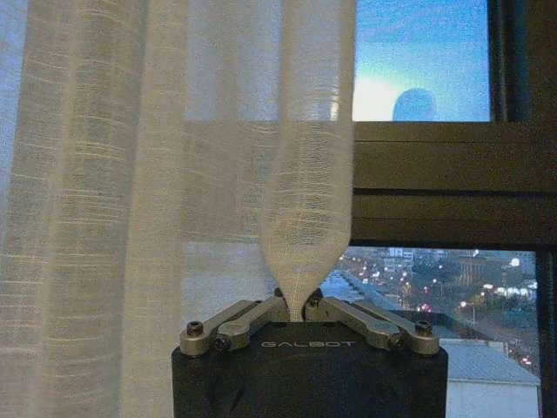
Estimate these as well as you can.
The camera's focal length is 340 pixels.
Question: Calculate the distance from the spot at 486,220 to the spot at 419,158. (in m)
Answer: It's about 0.092 m.

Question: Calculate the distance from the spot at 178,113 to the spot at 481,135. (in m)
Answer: It's about 0.294 m.

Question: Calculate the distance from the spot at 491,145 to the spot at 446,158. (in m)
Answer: It's about 0.048 m.

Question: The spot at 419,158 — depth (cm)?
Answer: Maybe 34.3 cm.

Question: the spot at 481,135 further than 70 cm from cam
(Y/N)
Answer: N

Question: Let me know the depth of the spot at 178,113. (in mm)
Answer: I'd estimate 246 mm.

